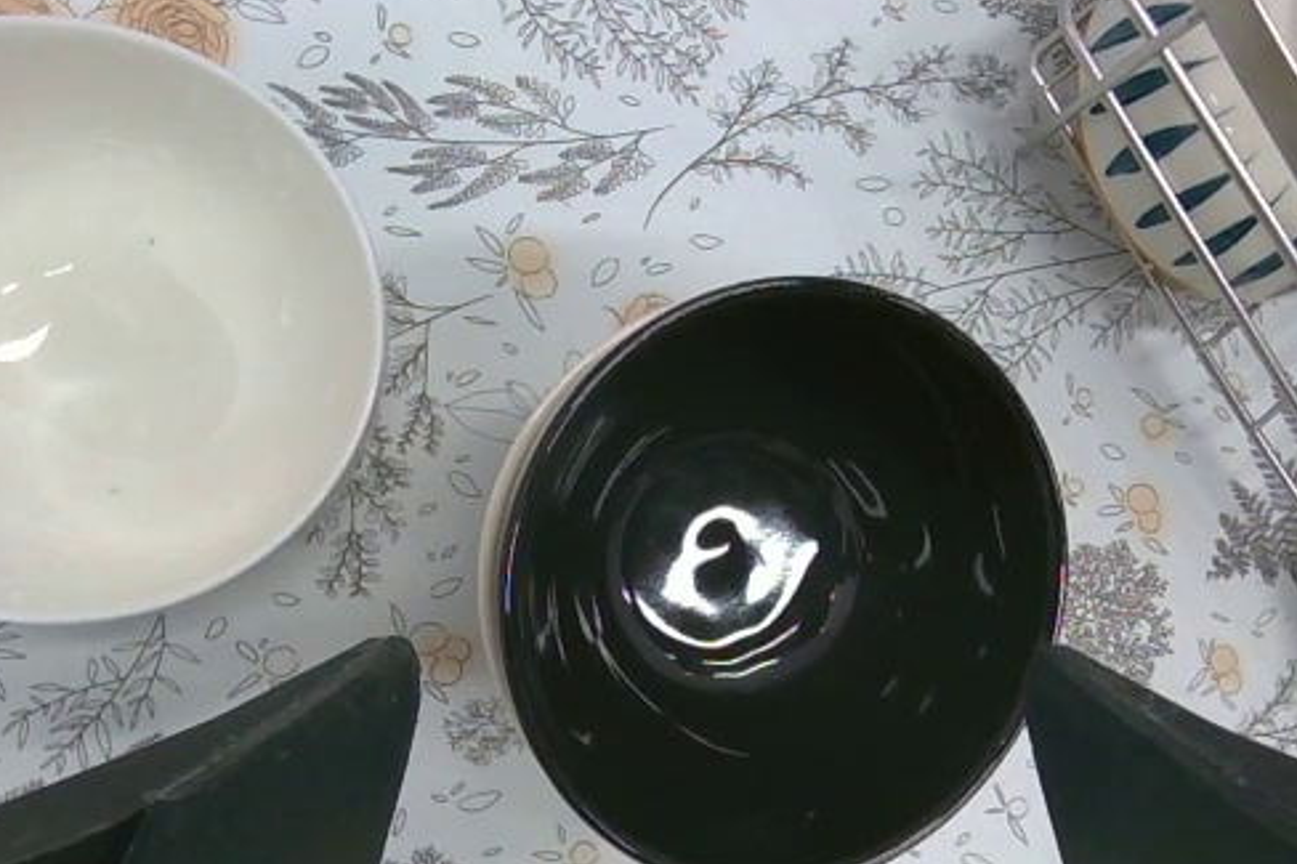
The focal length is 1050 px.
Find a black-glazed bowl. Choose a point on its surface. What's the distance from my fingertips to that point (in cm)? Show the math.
Where the fingertips would meet: pixel (719, 667), depth ~ 14.9 cm
Black-glazed bowl: pixel (769, 564), depth ~ 23.6 cm
Ahead = object depth - fingertip depth = 23.6 - 14.9 = 8.7 cm
Right of the fingertips ~ 1.1 cm
Down from the fingertips ~ -1.3 cm
Distance = sqrt(ahead**2 + right**2 + down**2) = sqrt(8.7**2 + 1.1**2 + (-1.3)**2) = 8.9 cm
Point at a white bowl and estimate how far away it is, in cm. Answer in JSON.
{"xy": [144, 325], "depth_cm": 24.6}
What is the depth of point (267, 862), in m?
0.103
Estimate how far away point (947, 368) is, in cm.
19.9
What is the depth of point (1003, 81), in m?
0.323
